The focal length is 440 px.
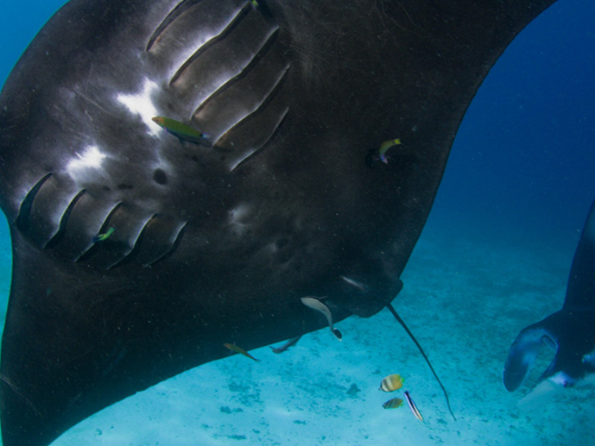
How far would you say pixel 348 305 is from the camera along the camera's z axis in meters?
2.00

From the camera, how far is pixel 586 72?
69.3 m

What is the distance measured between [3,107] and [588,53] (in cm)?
8196

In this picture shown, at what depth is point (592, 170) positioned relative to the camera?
58039mm

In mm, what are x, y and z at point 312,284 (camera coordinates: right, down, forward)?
(75, 263, 1943)

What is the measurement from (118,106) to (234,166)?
424mm

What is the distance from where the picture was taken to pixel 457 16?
1.62 meters

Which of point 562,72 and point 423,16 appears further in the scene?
point 562,72

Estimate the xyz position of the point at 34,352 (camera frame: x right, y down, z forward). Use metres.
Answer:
(-1.05, 0.52, 1.97)

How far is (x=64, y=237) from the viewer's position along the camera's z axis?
169 centimetres

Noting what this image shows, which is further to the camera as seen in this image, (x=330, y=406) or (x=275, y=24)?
(x=330, y=406)

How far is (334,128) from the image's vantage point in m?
1.70

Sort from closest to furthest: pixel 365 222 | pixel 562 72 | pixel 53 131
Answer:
pixel 53 131 < pixel 365 222 < pixel 562 72

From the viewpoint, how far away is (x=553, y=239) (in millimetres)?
20881

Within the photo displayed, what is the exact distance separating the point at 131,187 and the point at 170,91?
371 millimetres

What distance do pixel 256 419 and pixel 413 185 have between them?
17.3 ft

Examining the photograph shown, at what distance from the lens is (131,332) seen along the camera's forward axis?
199cm

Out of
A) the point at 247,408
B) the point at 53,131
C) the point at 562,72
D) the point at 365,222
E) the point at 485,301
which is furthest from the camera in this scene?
the point at 562,72

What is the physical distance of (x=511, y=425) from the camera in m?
6.15

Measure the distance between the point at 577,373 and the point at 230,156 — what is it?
468 centimetres

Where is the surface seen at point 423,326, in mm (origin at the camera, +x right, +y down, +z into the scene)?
(2714, 2180, 9202)

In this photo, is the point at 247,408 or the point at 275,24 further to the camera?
the point at 247,408

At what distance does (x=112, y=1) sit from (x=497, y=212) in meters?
33.9
